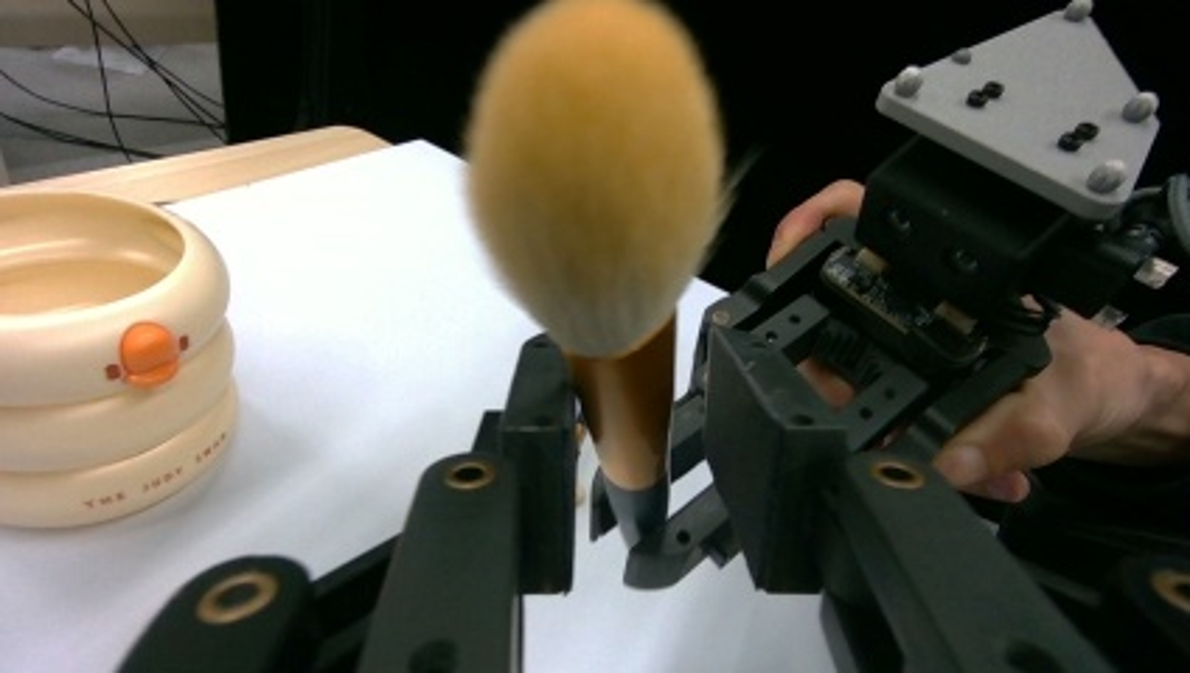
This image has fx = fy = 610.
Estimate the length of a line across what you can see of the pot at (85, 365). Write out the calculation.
Physical size ≈ 12.3 cm
Opposite edges: (119, 200), (119, 517)
Apparent size = 517 - 200 = 317 px
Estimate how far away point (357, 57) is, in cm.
120.6
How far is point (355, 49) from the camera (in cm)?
120.0
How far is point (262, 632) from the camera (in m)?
0.052
